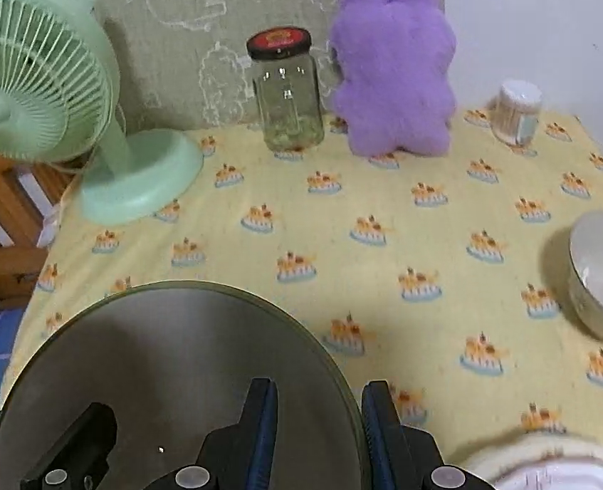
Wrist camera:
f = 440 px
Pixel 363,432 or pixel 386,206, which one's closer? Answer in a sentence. It looks like pixel 363,432 is nearer.
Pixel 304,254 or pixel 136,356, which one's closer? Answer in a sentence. It looks like pixel 136,356 is nearer.
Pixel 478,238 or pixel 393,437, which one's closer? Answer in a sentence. It looks like pixel 393,437 is nearer.
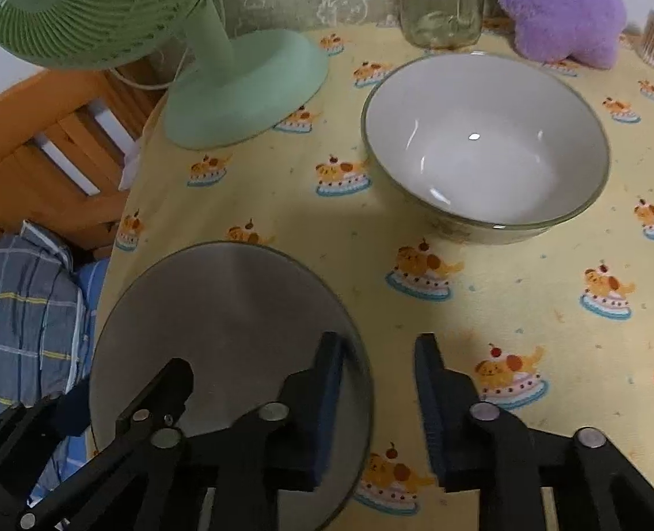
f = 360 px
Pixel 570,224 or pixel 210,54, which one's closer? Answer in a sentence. It looks like pixel 570,224 is nearer.
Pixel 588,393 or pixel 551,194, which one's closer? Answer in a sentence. It looks like pixel 588,393 is nearer.
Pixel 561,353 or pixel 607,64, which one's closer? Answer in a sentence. It looks like pixel 561,353 is nearer.
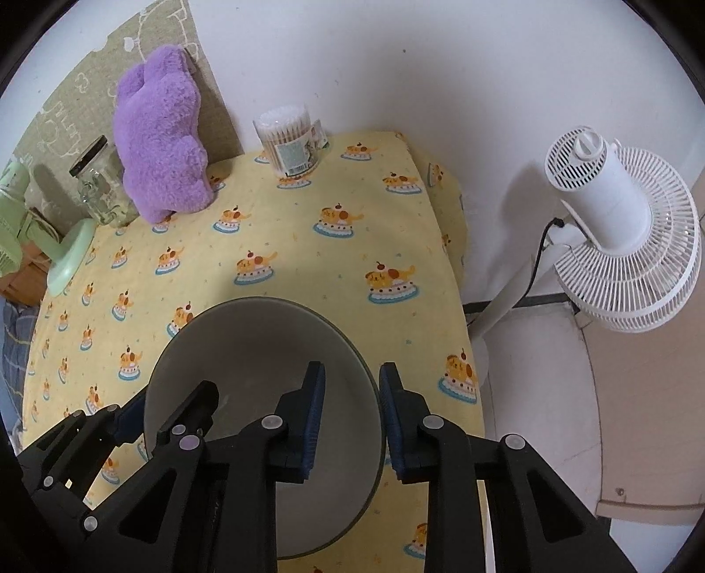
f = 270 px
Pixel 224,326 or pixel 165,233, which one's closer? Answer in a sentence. It looks like pixel 224,326 is nearer.
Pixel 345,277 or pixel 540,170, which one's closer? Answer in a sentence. It looks like pixel 345,277 is nearer.
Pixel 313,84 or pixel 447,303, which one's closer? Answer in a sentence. It looks like pixel 447,303 is nearer.
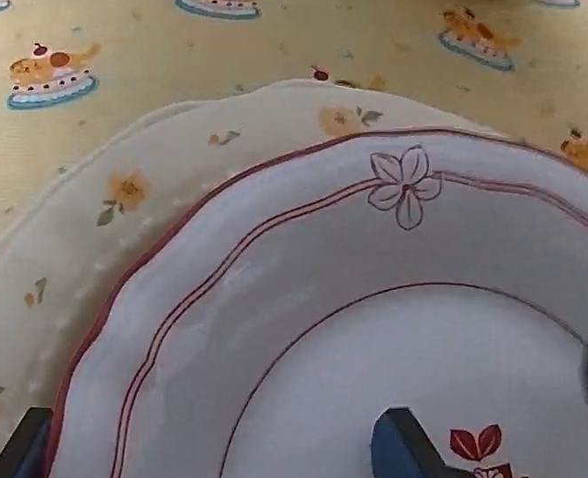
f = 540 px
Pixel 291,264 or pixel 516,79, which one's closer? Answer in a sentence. It looks like pixel 291,264 is nearer.
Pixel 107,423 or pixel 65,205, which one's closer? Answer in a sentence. It looks like pixel 107,423 is nearer.
